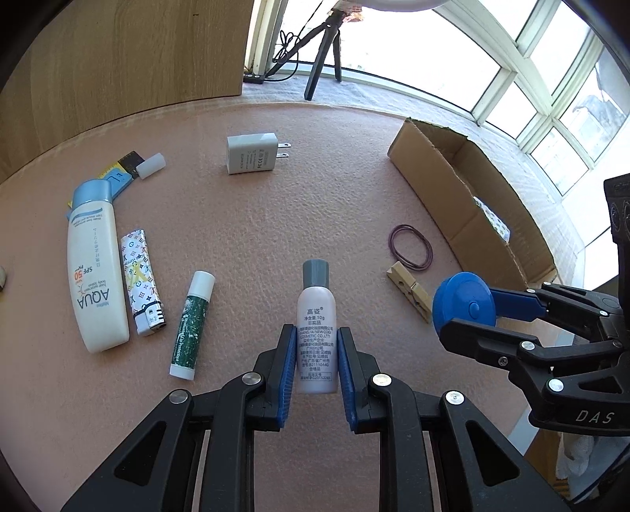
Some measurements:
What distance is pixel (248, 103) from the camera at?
About 29.7 cm
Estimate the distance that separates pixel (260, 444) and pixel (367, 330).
About 11.1 cm
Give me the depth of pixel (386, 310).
About 18.6 cm
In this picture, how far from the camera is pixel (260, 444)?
About 11.8 cm
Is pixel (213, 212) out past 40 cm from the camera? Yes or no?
No
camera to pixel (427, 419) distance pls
About 6.3 cm
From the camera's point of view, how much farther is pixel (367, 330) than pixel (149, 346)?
About 4.7 cm
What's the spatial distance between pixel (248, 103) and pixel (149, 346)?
About 34.8 cm
